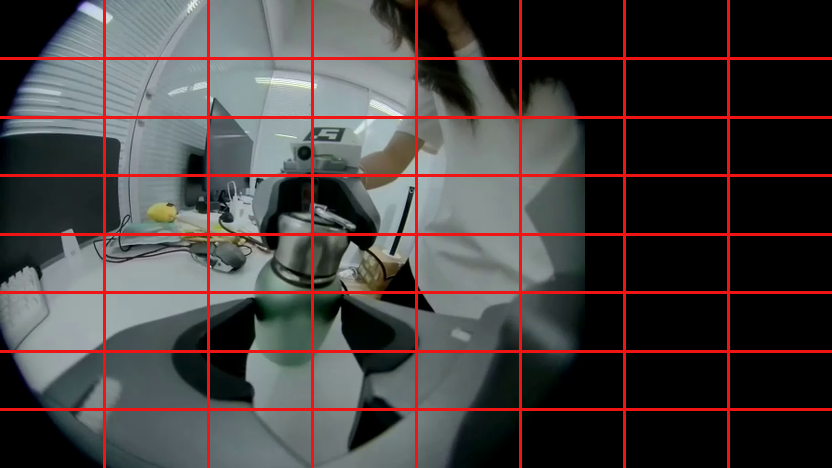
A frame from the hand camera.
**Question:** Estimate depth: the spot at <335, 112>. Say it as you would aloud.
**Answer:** One hundred twenty-four centimetres.

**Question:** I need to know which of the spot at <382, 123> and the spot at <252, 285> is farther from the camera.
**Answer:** The spot at <382, 123>.

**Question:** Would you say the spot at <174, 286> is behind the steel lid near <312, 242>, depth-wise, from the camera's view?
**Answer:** Yes.

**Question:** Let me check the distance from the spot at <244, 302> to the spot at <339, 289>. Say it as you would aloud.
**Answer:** Six centimetres.

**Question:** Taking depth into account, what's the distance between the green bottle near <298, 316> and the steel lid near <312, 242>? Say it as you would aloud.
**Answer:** Four centimetres.

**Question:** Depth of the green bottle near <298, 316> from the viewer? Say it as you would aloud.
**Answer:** Seven centimetres.

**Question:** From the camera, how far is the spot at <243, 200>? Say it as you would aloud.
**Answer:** Ninety-six centimetres.

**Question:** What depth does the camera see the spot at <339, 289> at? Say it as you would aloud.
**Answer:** Eight centimetres.

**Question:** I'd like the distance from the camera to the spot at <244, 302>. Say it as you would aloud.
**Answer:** Eight centimetres.

